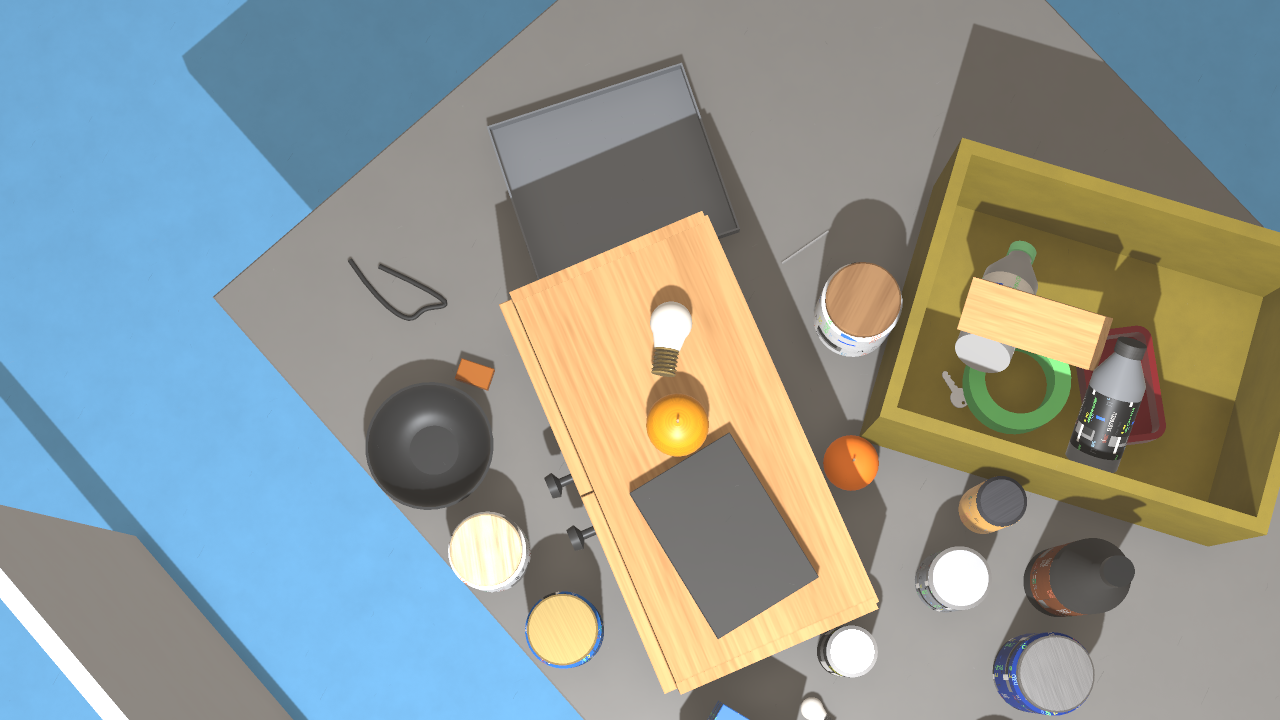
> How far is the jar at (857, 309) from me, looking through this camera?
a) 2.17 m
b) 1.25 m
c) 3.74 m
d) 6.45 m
a
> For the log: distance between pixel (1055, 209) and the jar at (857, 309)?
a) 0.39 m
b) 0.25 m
b
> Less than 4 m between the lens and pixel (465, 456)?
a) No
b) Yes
b
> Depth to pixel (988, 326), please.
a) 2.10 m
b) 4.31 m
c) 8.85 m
a
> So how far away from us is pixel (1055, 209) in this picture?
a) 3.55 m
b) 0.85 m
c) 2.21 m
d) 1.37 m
c
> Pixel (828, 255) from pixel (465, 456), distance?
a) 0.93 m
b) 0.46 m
b
